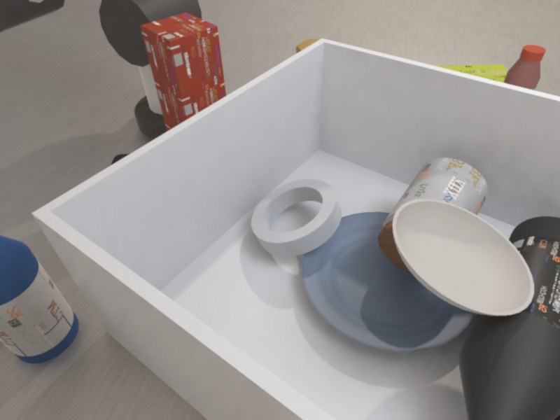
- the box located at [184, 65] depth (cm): 48.4
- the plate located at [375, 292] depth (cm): 43.2
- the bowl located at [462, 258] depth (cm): 36.3
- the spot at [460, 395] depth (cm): 35.6
